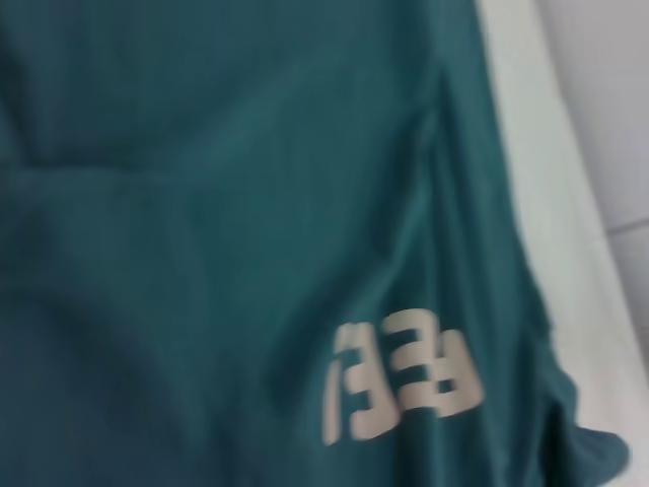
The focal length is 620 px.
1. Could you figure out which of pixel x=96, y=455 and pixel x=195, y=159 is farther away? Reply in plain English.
I'd go with pixel x=195, y=159.
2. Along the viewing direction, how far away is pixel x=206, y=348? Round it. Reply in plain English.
Roughly 22 cm from the viewpoint.
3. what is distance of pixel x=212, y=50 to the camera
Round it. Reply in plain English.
About 28 cm.
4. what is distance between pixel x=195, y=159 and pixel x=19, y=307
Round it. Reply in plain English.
That's roughly 10 cm.
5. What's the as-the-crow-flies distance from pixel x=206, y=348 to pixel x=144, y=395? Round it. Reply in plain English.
It comes to 3 cm.
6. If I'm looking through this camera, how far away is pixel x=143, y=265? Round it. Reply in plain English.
Approximately 20 cm.
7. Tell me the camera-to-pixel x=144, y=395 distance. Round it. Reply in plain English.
20 cm from the camera.
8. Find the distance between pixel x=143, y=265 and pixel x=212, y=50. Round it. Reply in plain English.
12 cm or so.
